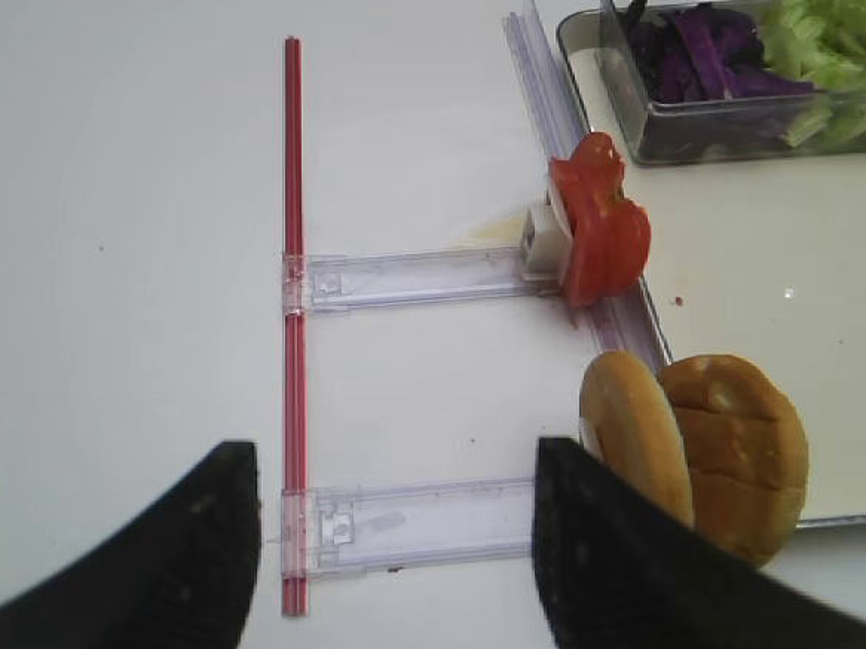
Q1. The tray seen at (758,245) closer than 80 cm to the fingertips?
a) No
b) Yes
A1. b

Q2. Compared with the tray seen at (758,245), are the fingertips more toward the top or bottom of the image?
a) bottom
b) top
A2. a

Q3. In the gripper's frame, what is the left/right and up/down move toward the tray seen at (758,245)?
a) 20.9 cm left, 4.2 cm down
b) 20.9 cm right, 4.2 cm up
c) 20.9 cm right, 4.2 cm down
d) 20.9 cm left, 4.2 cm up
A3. c

